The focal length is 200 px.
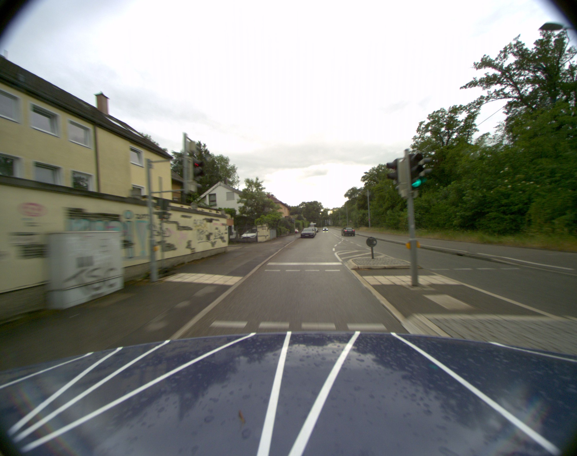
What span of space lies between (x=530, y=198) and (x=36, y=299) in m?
20.8

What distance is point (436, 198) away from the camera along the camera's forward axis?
21.7m

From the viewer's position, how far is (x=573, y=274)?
593 centimetres

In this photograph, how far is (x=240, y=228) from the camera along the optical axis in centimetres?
2441

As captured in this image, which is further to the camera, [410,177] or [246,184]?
[246,184]

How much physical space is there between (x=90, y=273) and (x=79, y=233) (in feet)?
3.09

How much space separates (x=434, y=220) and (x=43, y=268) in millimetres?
25161

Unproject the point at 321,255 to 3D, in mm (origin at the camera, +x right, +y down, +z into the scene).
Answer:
(1848, 1486, 11886)

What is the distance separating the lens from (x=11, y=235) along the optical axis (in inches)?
135

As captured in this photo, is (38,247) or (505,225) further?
(505,225)

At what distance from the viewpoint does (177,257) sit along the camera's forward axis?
25.1 feet

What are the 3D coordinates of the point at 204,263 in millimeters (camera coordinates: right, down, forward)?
(-3757, 1477, 8935)

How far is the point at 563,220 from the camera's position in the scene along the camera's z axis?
9.55 metres

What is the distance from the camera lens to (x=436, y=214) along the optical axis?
2046cm

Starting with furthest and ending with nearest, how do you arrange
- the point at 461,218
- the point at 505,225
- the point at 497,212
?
the point at 461,218 > the point at 497,212 > the point at 505,225

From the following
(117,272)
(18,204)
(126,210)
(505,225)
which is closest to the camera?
(18,204)

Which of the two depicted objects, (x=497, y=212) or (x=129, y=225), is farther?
(x=497, y=212)

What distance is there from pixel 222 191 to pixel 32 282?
32148 millimetres

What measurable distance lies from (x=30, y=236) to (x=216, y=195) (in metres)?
32.9

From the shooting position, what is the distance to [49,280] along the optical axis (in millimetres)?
3732

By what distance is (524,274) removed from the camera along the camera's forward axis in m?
6.37

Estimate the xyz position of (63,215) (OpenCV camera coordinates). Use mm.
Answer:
(-4618, -301, 4142)

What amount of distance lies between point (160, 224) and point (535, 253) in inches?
601
